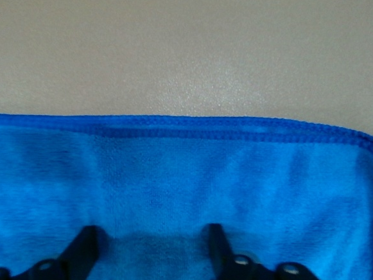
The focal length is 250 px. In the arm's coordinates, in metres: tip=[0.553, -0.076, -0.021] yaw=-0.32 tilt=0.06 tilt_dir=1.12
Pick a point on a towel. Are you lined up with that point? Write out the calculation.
Towel: pixel (168, 181)
Going straight down, the gripper lands at: (152, 233)
Error right in the picture: about 0.011 m
Error up in the picture: about 0.038 m
Picture right, in the arm's axes = (cos(yaw), sin(yaw)) = (cos(-0.32), sin(-0.32)) = (0.949, -0.315)
Picture up, in the arm's axes = (-sin(yaw), cos(yaw)) = (0.315, 0.949)
Move = error right * picture right + error up * picture up = 0.011 * (0.949, -0.315) + 0.038 * (0.315, 0.949) = (0.022, 0.033) m
Goal = tip + move = (0.553, -0.076) + (0.022, 0.033) = (0.575, -0.043) m
Distance to move = sqrt(0.022^2 + 0.033^2) = 0.040 m
Lined up (within 0.02 m)? 0.040 >= 0.02, so no
